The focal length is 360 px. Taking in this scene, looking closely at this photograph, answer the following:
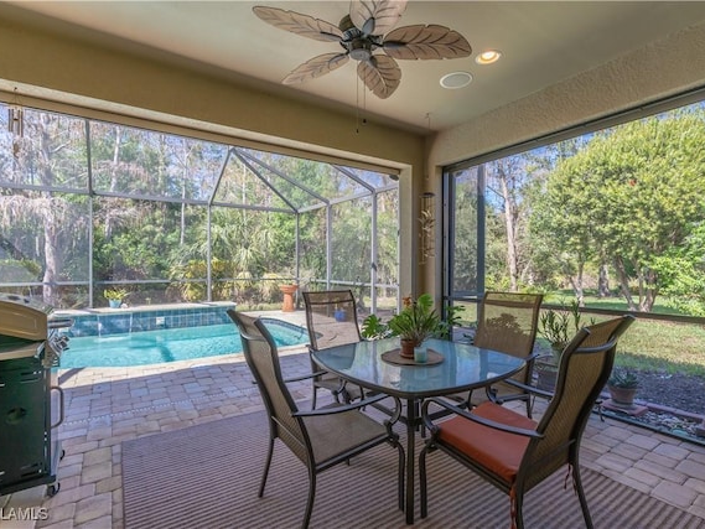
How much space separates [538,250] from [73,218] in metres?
7.22

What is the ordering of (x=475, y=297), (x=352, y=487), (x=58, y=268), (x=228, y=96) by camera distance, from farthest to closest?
(x=58, y=268) > (x=475, y=297) > (x=228, y=96) > (x=352, y=487)

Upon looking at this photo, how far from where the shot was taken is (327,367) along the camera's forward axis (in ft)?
6.90

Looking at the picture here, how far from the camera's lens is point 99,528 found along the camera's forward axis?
179 centimetres

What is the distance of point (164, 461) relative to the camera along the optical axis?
7.82 feet

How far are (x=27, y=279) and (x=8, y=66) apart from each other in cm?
459

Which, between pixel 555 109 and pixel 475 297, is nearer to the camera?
pixel 555 109

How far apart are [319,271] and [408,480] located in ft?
20.3

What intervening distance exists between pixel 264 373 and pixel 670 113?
11.6 ft

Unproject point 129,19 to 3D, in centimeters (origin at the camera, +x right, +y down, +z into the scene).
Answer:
(-148, -163, 240)

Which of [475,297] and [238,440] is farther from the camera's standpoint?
[475,297]

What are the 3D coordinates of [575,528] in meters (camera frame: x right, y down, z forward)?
(1.09, 1.29, 1.73)

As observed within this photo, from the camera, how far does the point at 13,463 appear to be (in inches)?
75.6

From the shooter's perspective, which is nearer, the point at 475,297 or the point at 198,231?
the point at 475,297

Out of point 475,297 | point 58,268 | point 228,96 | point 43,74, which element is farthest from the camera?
point 58,268

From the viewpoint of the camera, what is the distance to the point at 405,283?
4686 millimetres

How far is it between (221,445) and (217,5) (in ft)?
9.71

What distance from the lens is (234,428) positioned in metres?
2.88

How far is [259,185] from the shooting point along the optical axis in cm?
761

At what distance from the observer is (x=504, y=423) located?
186 cm

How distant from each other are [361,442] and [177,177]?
6581 mm

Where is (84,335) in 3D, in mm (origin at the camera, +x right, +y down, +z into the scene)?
(-4828, 1277, 6549)

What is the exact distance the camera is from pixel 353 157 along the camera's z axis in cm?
421
